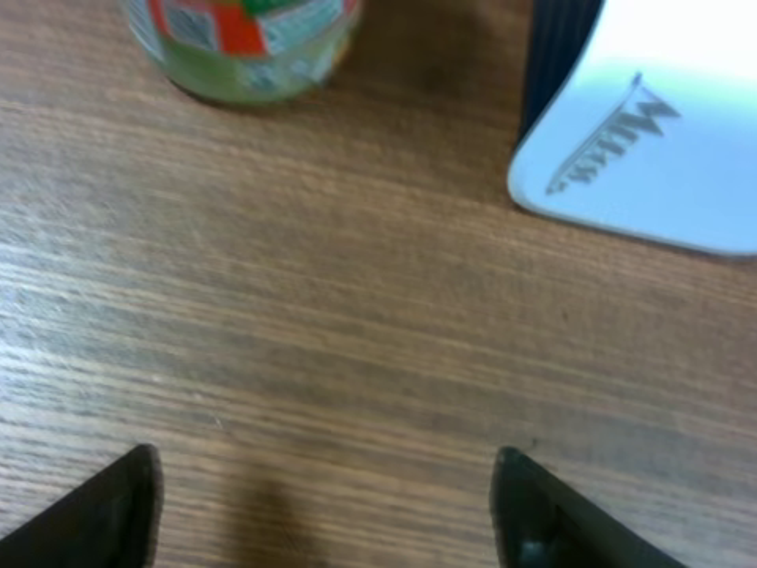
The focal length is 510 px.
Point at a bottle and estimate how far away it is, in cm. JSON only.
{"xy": [245, 52], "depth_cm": 12.1}
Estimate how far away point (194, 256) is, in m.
0.136
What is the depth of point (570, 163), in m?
0.124
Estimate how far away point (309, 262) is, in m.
0.139
